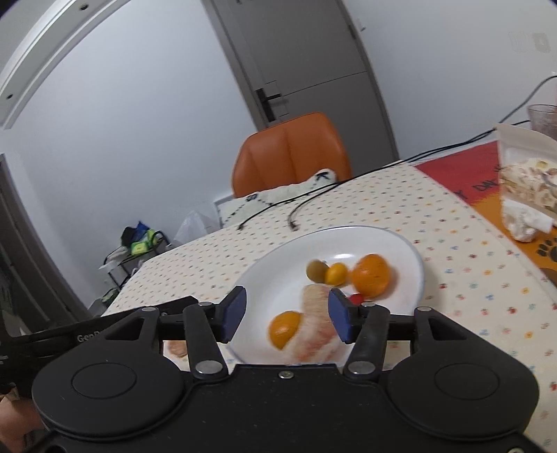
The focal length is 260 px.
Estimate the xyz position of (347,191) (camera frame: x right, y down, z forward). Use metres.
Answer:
(0.127, -0.082, 0.525)

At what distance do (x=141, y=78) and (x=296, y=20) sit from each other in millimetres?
1166

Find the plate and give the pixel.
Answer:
(400, 240)

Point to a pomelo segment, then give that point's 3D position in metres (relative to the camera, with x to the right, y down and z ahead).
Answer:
(315,328), at (0.024, 0.079, 0.202)

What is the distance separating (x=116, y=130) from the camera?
158.4 cm

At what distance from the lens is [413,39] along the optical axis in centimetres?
84.8

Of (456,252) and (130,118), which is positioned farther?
(130,118)

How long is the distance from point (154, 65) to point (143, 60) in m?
0.113

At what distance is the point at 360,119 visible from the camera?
5.345 feet

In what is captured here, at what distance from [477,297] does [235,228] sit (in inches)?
19.71

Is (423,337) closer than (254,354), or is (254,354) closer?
(423,337)

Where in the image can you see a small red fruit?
(356,299)

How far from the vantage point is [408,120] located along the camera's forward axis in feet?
4.391

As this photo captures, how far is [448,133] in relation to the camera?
0.979 m

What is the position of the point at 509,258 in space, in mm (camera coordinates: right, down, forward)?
(235, 29, 197)

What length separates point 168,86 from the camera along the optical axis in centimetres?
148.8

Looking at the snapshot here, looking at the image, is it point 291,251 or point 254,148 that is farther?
point 254,148

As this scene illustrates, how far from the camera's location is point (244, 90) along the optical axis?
5.011 feet

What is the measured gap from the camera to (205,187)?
181.9 cm

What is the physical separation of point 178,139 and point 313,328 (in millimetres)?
1812
